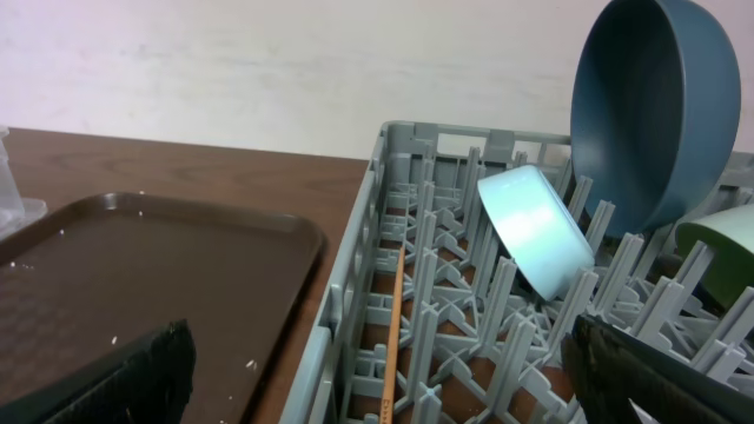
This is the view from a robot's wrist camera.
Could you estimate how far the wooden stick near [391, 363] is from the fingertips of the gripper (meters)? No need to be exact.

0.19 m

